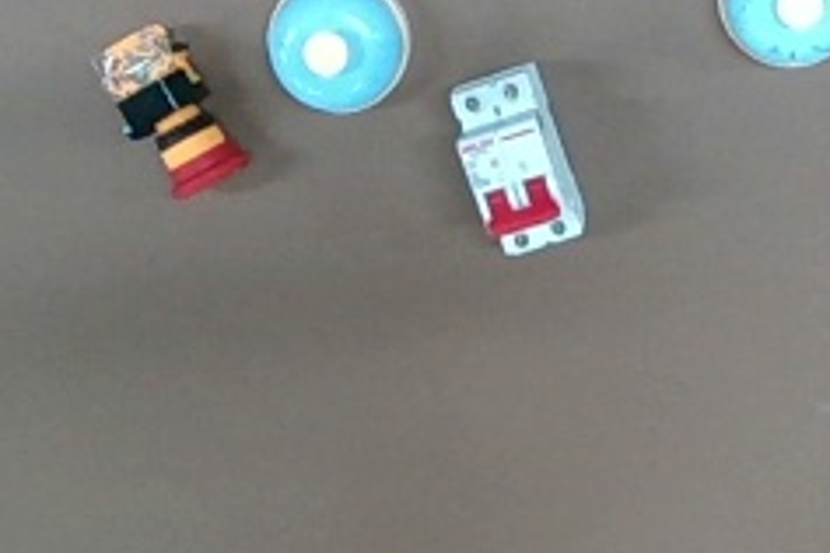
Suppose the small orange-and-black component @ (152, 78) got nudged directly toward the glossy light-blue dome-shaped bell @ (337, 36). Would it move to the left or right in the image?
right
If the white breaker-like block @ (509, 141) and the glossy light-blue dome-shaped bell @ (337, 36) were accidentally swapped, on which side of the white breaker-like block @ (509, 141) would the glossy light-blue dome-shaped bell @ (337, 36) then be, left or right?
right
